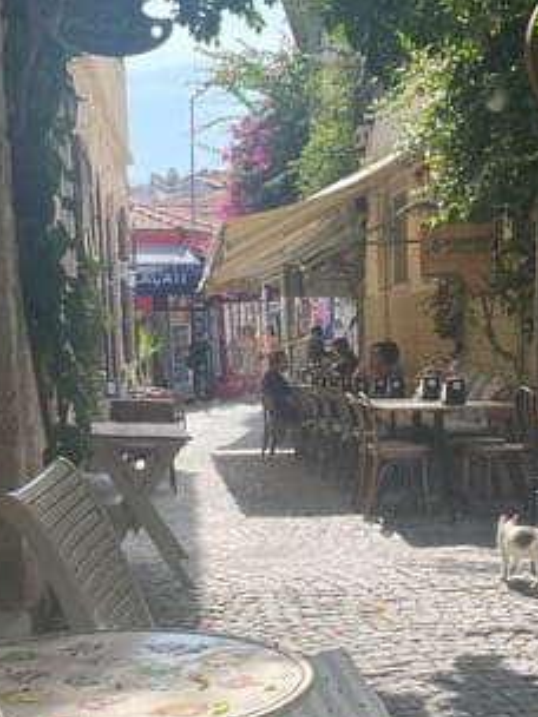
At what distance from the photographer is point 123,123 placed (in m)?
17.0

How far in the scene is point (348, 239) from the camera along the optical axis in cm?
1626

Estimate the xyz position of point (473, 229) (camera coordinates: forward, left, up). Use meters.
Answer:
(10.81, -1.88, 1.17)

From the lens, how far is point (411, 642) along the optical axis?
195 inches

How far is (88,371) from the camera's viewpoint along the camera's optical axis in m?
5.63

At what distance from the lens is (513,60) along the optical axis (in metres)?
10.2

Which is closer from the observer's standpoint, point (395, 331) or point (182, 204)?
point (395, 331)

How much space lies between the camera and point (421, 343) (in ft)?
48.2

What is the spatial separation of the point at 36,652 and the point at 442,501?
22.9 feet

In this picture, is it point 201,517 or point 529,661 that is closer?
point 529,661

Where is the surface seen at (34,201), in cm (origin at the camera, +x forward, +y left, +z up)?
(510, 102, 67)

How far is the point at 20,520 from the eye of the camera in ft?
8.22

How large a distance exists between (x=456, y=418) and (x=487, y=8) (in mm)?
3394

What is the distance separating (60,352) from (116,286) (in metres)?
10.9

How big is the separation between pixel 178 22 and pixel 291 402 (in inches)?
270

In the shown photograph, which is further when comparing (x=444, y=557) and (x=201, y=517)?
(x=201, y=517)

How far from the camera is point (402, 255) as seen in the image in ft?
52.3

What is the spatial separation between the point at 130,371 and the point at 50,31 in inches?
471

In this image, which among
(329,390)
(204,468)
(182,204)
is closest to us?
(329,390)

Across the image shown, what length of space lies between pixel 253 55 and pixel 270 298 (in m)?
8.56

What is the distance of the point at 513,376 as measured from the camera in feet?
38.2

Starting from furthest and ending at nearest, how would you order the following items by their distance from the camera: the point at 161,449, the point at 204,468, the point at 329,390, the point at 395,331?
1. the point at 395,331
2. the point at 204,468
3. the point at 329,390
4. the point at 161,449

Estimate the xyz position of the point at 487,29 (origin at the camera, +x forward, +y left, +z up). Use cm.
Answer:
(858, -157, 234)
